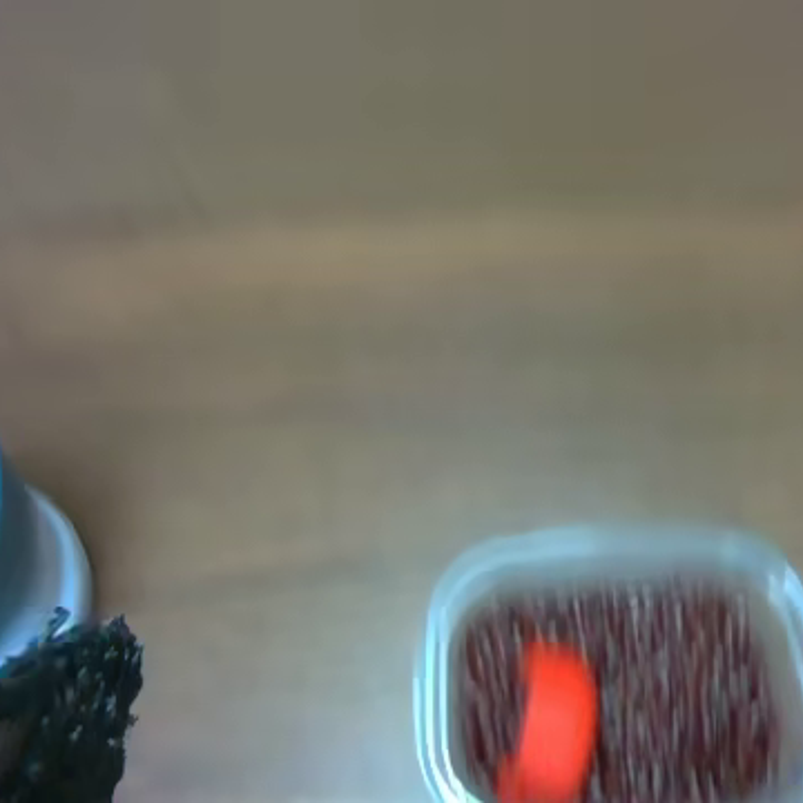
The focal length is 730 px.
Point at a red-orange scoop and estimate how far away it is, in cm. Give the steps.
Pixel: (543, 770)
Edge pixels: (524, 721), (595, 738)
Size in the image = √((595 - 524)² + (738 - 721)²) = 73 px
Real size ≈ 2.8 cm
Distance = focal length · real size / size in the image = 730 · 2.8 / 73 = 28.0 cm
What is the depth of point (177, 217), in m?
0.508
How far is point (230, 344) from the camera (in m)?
0.492
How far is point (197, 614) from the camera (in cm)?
39.0
